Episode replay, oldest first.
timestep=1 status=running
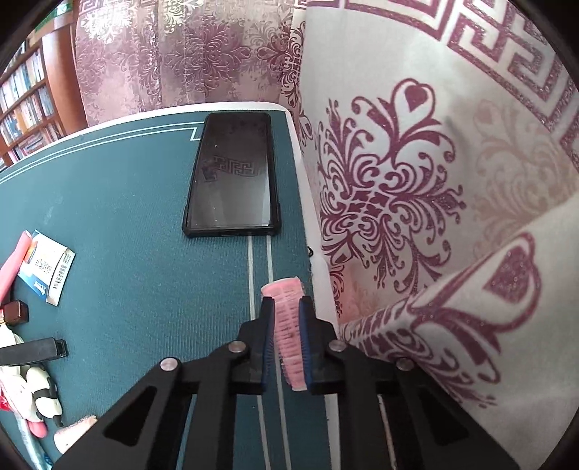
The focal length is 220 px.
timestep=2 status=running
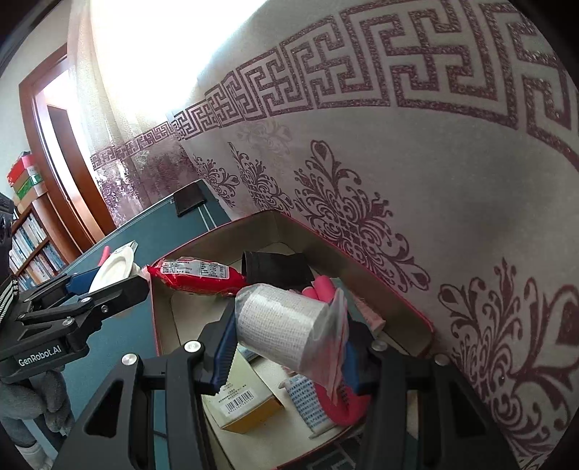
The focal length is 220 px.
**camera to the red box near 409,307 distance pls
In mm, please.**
140

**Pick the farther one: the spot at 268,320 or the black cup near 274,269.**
black cup near 274,269

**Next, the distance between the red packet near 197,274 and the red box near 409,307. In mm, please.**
203

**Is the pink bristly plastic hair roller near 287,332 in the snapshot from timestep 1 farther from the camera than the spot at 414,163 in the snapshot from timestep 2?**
Yes

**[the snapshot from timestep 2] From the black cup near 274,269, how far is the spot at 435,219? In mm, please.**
162

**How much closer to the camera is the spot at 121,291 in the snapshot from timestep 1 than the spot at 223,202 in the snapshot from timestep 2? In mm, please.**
331

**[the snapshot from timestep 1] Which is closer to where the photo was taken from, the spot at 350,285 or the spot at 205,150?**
spot at 350,285

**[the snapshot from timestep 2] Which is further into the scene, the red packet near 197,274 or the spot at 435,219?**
red packet near 197,274

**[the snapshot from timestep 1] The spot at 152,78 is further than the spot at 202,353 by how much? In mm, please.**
75

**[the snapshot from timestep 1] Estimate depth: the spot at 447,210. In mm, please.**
77

